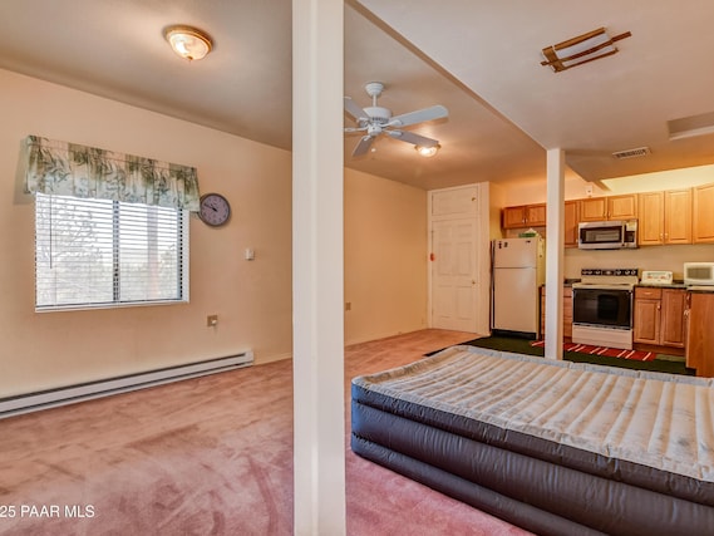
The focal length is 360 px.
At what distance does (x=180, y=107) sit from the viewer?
342 centimetres

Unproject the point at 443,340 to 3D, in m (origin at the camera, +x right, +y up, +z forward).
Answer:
(1.33, -1.11, 5.50)

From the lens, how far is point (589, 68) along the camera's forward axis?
7.18ft

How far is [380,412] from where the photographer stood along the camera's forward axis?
6.93 ft

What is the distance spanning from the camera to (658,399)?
2.01 m

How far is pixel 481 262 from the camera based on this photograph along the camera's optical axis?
6.06 m

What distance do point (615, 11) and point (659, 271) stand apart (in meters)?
4.74

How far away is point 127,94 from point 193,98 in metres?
0.54

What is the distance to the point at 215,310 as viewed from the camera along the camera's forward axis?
395 centimetres

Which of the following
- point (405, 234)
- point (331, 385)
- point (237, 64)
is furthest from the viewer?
point (405, 234)

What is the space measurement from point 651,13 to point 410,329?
17.0ft

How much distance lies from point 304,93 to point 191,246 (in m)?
3.04

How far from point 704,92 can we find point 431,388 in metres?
2.78

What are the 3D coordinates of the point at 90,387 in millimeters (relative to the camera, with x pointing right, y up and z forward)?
(-2214, -996, 3125)

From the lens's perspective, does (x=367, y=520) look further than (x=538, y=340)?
No

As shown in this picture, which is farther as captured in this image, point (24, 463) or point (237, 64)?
point (237, 64)

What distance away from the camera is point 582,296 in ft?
17.1

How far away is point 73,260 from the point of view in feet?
10.4

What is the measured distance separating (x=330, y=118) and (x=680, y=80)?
2562mm

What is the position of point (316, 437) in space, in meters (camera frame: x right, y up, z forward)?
(-0.13, -0.54, 1.17)

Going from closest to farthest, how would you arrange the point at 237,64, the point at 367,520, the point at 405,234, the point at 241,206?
the point at 367,520 < the point at 237,64 < the point at 241,206 < the point at 405,234

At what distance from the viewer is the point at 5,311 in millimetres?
2849

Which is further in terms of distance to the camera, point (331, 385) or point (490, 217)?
point (490, 217)
